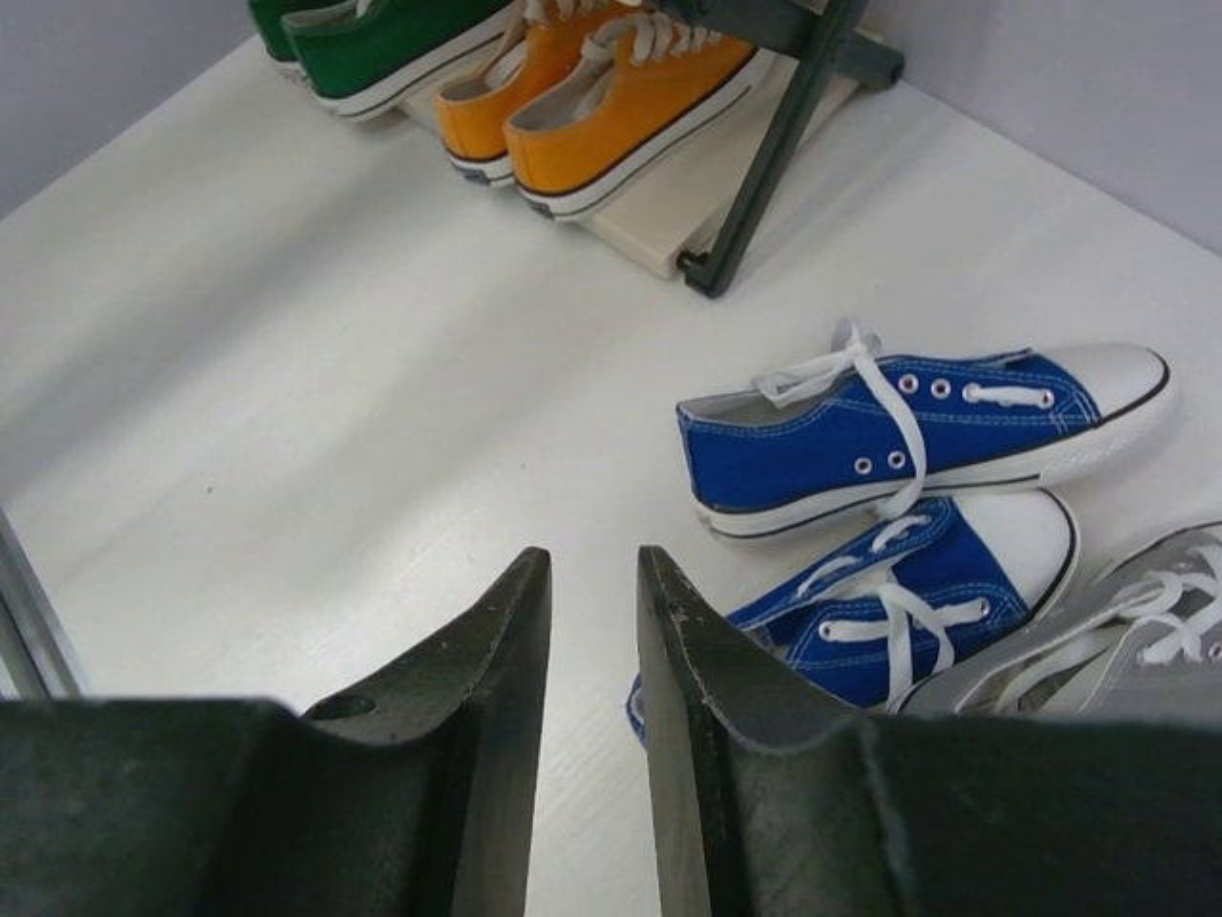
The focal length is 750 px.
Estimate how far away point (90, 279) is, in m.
0.614
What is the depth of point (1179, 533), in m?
0.375
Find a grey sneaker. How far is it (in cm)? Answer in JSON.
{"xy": [1131, 650], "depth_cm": 29.8}
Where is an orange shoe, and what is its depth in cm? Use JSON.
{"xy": [655, 77], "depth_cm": 48.4}
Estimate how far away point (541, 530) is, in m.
0.464
